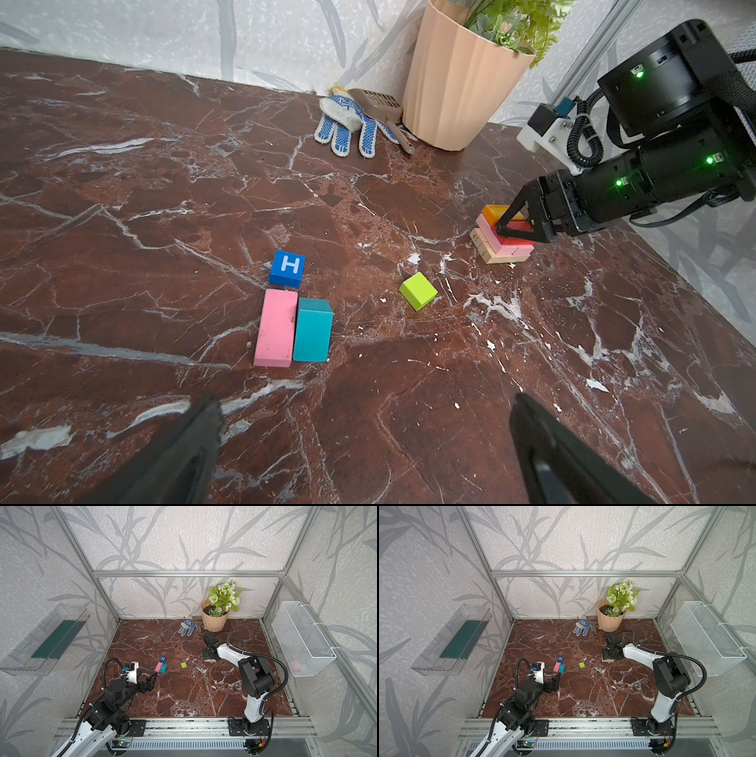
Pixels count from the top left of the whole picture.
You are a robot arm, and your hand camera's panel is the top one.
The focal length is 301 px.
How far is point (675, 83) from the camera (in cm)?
23.9
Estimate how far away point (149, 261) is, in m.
0.274
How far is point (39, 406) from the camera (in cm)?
19.3
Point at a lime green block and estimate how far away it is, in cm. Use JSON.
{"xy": [418, 290], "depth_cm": 33.0}
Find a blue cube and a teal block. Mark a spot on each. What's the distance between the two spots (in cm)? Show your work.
Blue cube: at (286, 268), depth ≈ 29.6 cm
Teal block: at (311, 329), depth ≈ 26.0 cm
Gap across the image ≈ 5.6 cm
Depth gap = 29.6 - 26.0 = 3.6 cm
Straight-line distance = √(gap across the image² + depth gap²) = √(5.6² + 3.6²) = 6.7 cm
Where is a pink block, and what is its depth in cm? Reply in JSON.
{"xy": [275, 328], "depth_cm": 25.7}
